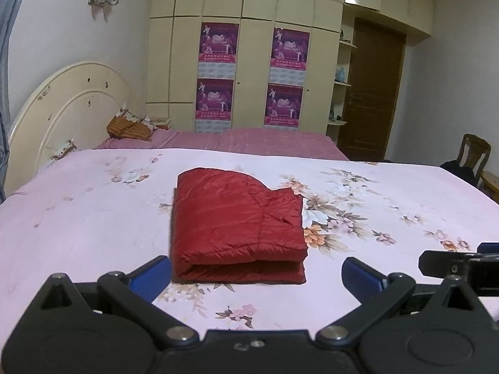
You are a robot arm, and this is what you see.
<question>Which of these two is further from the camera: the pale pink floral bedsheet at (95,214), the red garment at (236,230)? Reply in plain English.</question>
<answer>From the camera's viewpoint, the farther of the pale pink floral bedsheet at (95,214) and the red garment at (236,230) is the pale pink floral bedsheet.</answer>
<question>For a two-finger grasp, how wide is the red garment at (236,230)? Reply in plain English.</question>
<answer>From the image, the width of the red garment at (236,230) is estimated at 23.4 centimeters.</answer>
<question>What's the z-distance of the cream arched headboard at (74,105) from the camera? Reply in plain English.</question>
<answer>The cream arched headboard at (74,105) appears at a camera distance of 122.1 centimeters.</answer>
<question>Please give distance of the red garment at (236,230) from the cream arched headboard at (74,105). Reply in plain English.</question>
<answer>The cream arched headboard at (74,105) lies at a distance from the red garment at (236,230) of about 147.8 centimeters.</answer>
